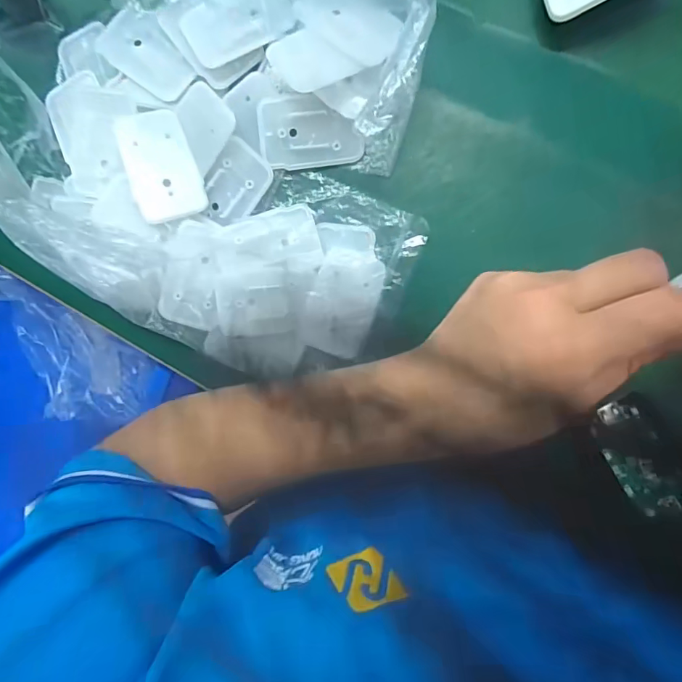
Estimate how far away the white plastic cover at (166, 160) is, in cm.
29.8
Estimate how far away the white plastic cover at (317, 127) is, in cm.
29.7
